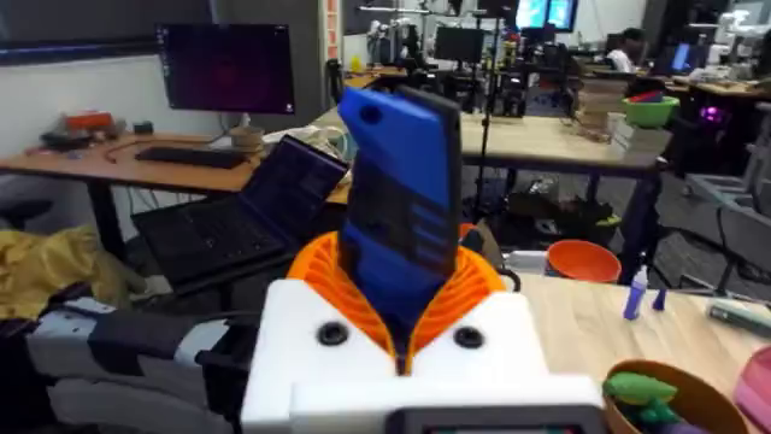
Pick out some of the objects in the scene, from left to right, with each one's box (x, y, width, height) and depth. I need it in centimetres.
- yellow cloth: [0, 227, 129, 91], 132.8 cm
- black laptop: [133, 135, 215, 150], 98.2 cm
- black keyboard: [135, 147, 111, 22], 175.7 cm
- black computer monitor: [157, 24, 138, 91], 192.0 cm
- black keyboard: [183, 201, 98, 64], 94.2 cm
- black computer monitor: [434, 27, 50, 36], 482.2 cm
- black computer monitor: [520, 24, 37, 21], 573.4 cm
- orange bucket: [547, 240, 75, 43], 103.7 cm
- orange bowl: [605, 359, 143, 75], 53.4 cm
- green bowl: [623, 96, 56, 32], 195.4 cm
- purple glue bottle: [624, 265, 24, 56], 77.2 cm
- black computer monitor: [652, 42, 58, 34], 479.0 cm

